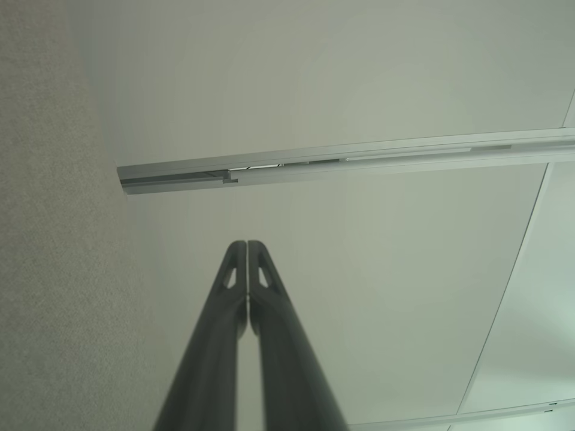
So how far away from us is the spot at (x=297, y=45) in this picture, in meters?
0.571 m
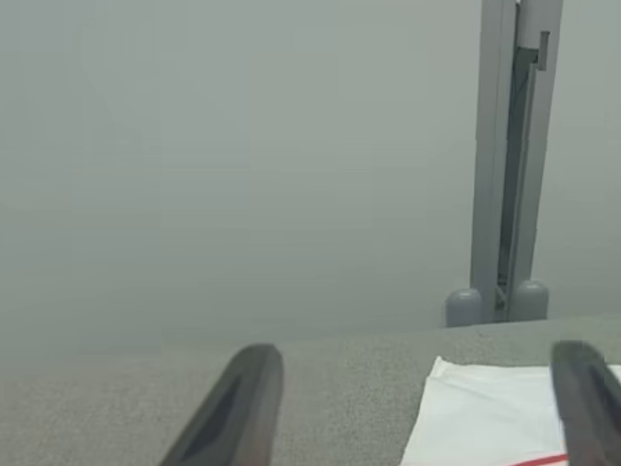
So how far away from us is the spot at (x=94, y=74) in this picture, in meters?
0.653 m
